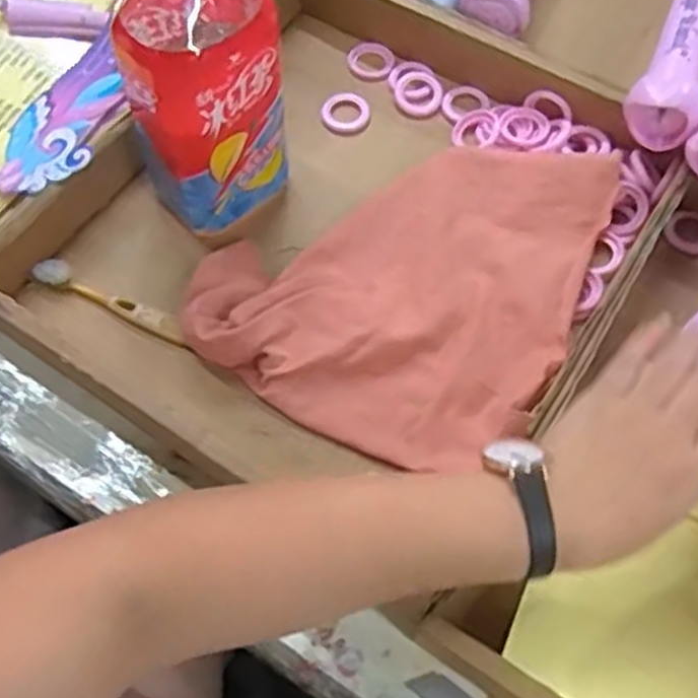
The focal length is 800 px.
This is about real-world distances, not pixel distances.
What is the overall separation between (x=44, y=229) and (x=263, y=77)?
181mm

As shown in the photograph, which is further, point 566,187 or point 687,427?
point 566,187

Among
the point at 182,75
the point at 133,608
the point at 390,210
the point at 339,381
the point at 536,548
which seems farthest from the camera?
the point at 390,210

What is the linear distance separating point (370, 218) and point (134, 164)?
17.7cm

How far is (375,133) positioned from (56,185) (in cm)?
23.9

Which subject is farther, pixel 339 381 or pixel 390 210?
pixel 390 210

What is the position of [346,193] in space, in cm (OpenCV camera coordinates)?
(-0.2, -11.6, 58.8)

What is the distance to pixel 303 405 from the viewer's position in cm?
49.5

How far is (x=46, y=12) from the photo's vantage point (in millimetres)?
583

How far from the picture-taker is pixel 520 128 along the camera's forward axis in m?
0.59

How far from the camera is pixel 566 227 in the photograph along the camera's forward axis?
0.56 metres

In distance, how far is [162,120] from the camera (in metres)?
0.46

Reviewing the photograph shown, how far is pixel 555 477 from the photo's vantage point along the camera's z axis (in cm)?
39.1

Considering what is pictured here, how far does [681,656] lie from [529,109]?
1.241ft

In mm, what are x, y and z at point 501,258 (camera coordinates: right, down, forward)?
(104, -63, 549)

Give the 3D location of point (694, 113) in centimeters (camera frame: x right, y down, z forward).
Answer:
(22.3, -15.3, 51.5)

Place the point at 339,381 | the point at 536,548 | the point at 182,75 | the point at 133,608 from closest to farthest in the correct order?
the point at 133,608 → the point at 536,548 → the point at 182,75 → the point at 339,381

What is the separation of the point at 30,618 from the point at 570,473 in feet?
0.80

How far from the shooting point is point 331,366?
19.69 inches

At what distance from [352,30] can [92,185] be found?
0.811 feet

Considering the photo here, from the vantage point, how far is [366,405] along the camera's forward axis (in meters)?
0.51

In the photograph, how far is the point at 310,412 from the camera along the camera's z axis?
0.49m
